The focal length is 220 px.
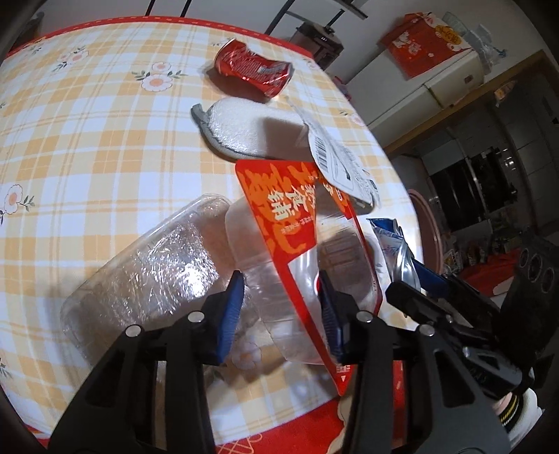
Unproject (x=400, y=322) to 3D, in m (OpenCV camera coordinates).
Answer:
(0.165, 0.136, 0.241)

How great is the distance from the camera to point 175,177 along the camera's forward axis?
170mm

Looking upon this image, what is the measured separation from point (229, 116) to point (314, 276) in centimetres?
17.8

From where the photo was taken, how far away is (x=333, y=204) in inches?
6.59

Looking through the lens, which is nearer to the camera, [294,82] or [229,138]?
[229,138]

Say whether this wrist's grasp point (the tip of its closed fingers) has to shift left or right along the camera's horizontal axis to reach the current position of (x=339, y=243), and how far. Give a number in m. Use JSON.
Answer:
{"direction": "right", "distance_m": 0.048}

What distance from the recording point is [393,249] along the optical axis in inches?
5.37

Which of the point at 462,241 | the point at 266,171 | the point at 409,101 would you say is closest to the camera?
the point at 266,171

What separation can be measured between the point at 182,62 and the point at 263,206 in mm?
273

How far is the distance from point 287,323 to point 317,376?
0.12m

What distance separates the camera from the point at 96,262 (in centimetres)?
11.7

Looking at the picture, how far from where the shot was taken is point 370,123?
1366 millimetres

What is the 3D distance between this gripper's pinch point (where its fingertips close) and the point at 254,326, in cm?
6.5

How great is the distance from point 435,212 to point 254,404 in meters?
3.27

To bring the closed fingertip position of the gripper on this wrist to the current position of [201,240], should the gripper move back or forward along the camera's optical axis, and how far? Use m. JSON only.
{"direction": "forward", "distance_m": 0.036}

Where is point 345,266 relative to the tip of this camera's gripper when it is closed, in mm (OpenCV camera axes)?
(52, -1, 33)

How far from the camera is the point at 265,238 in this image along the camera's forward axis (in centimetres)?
9.4

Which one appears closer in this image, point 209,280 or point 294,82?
point 209,280

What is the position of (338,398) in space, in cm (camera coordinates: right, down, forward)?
(6.6, 19.7, 17.7)

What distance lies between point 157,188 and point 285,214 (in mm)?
120

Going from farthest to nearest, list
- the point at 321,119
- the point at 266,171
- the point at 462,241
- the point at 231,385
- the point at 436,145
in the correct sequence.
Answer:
the point at 436,145 → the point at 462,241 → the point at 321,119 → the point at 231,385 → the point at 266,171

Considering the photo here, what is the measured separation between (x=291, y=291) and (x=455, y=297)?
160 mm

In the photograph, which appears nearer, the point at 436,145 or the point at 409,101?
the point at 409,101

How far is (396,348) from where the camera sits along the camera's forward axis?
6.3 centimetres

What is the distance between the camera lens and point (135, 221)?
0.14 metres

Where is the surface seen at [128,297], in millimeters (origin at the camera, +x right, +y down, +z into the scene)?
(-110, 54, 123)

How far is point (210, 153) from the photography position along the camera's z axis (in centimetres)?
19.5
